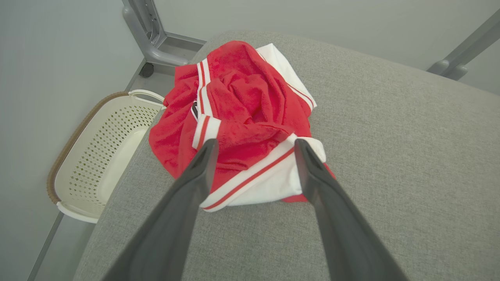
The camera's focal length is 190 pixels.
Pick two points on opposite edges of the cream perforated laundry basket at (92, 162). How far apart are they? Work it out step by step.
Physical size ≈ 32.9 cm
Edges: (63, 213), (135, 89)
Size in the image = √((135 - 63)² + (213 - 89)²) = 143 px
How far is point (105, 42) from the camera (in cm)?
47.9
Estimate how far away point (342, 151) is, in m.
0.232
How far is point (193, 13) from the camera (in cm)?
64.5
